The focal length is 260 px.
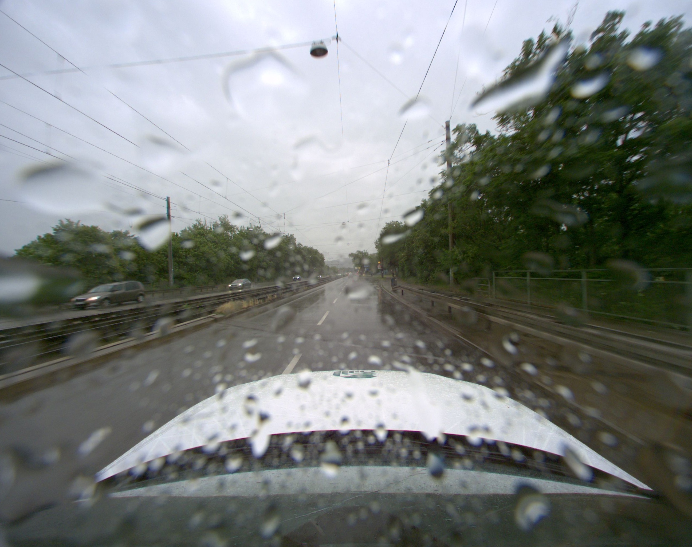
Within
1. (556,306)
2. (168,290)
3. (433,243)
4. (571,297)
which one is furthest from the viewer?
(168,290)

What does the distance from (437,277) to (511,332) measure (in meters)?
16.4

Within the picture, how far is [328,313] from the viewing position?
33.8 ft

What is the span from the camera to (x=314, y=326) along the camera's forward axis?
774 centimetres

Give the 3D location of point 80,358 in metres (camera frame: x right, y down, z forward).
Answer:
(-4.75, 1.50, 4.55)

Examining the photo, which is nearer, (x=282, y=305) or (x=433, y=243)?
(x=282, y=305)

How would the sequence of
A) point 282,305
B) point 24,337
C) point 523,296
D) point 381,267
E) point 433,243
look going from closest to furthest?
point 24,337, point 523,296, point 282,305, point 433,243, point 381,267

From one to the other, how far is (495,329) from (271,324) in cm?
634

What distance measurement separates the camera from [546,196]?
10554 millimetres

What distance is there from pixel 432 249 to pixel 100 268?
33.4 metres

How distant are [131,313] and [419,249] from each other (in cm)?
2092

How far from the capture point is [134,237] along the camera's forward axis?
36779mm

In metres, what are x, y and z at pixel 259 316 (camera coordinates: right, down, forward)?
(-3.46, 1.64, 9.77)

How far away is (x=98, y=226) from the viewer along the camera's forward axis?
27.1m

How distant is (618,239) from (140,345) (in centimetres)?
1566

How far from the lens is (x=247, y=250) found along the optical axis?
193 ft

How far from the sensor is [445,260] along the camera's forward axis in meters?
17.5

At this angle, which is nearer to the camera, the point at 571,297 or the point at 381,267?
the point at 571,297

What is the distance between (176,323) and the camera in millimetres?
8194

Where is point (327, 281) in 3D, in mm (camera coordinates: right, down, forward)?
(-4335, 1693, 48740)

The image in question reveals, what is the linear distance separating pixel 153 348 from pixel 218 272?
43.5 m

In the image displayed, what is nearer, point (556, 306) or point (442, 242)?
point (556, 306)

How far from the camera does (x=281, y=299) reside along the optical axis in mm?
16231
